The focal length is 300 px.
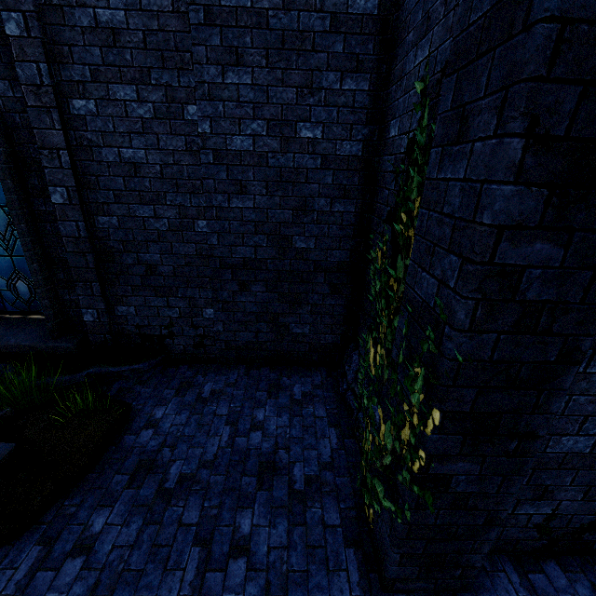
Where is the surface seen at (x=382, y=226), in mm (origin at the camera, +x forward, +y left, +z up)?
(3902, -1104, 933)

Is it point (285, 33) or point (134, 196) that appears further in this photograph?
point (134, 196)

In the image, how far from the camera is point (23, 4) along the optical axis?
11.5ft

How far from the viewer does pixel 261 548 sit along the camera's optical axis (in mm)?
2910

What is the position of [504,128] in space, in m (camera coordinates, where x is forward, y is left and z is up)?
(1.27, -0.88, 0.72)

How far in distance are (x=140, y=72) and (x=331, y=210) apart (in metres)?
3.06

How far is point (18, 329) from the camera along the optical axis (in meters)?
5.23

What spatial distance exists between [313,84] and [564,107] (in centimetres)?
349

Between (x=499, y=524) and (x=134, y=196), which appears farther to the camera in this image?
(x=134, y=196)

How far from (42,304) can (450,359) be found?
19.1 feet

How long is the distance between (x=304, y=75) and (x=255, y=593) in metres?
5.62

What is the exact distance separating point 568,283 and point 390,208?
2.34 m

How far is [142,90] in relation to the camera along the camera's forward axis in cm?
390

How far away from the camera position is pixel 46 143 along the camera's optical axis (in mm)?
4066

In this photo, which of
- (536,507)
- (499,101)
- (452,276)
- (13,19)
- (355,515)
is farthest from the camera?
(13,19)

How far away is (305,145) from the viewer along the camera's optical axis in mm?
4180

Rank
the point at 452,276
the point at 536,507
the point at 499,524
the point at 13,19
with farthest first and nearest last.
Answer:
the point at 13,19, the point at 536,507, the point at 499,524, the point at 452,276

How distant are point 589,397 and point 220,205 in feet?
14.9

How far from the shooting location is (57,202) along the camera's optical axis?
4.37m

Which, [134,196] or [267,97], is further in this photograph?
[134,196]

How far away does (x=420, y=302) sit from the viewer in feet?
6.68

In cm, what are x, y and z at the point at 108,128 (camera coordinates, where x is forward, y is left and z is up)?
(406, 258, 232)

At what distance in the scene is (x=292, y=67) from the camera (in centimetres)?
383
